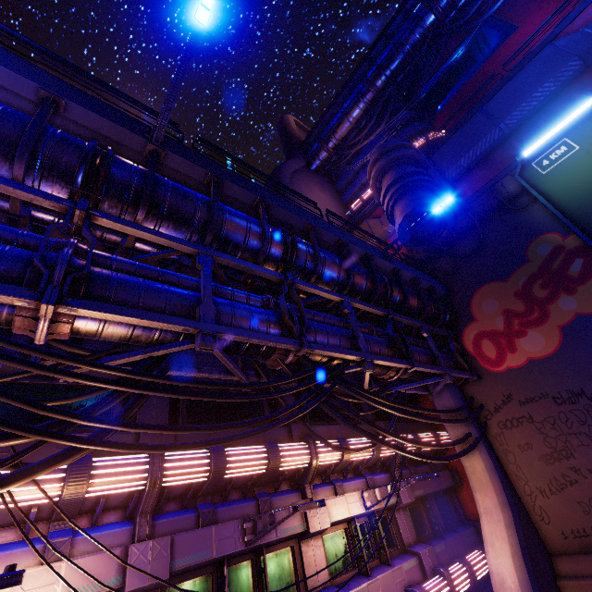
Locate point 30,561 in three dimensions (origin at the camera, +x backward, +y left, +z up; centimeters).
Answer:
(-573, 513, -514)

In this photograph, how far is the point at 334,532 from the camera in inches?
405

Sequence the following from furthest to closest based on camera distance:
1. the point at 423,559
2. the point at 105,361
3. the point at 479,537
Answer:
the point at 479,537, the point at 423,559, the point at 105,361

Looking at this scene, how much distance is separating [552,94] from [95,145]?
2195 cm

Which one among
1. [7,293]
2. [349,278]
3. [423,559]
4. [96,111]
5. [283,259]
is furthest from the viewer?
[423,559]

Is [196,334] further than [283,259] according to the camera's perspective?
No

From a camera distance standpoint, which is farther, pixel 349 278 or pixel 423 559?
pixel 423 559

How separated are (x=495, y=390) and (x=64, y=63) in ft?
60.3

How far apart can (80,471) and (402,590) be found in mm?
10730

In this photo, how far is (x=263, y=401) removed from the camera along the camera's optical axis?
11367 millimetres

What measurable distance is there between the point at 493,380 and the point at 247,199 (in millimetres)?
13163

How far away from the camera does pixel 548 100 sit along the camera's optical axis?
16.1 meters

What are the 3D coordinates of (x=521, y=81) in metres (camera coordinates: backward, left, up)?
(-16.95, -12.90, 12.26)

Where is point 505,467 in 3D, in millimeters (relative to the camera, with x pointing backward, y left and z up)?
(-12312, -8715, -7137)

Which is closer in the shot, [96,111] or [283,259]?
[96,111]

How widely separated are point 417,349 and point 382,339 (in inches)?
87.2

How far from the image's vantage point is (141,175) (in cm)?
653

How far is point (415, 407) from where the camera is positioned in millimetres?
10320

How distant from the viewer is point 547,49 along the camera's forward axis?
53.4 feet

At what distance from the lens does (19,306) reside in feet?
15.0

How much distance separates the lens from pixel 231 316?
22.3 ft

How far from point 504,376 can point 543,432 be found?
2349 mm

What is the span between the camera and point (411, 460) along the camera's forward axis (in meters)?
14.3
